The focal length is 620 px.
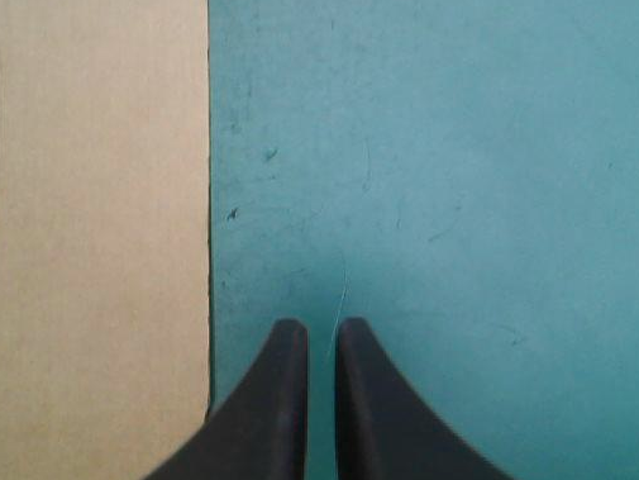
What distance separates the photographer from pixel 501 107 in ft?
0.951

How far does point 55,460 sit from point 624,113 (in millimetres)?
296

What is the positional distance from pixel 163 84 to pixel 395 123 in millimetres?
110

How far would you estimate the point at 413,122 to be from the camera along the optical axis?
0.948ft

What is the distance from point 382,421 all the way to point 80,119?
0.820ft

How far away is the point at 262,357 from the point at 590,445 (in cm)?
22.4

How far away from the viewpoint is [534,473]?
27.4cm

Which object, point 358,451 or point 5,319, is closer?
point 358,451

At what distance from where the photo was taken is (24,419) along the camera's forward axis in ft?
0.904

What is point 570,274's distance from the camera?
283mm

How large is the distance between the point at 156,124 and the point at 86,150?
0.034 metres

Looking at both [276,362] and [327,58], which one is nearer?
[276,362]

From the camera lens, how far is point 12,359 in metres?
0.278

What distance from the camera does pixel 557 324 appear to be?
28.0cm

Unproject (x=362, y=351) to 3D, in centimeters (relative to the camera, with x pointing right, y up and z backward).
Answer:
(0.7, -1.8, -10.5)

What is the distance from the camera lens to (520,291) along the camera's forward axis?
28.1 cm

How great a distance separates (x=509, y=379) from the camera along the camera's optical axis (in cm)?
27.8

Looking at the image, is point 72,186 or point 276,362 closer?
point 276,362

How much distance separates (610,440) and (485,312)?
73 millimetres

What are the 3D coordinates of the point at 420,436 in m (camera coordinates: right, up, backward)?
(0.013, -0.025, -0.081)

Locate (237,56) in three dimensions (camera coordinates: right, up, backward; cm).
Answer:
(-3.9, 8.7, -29.2)
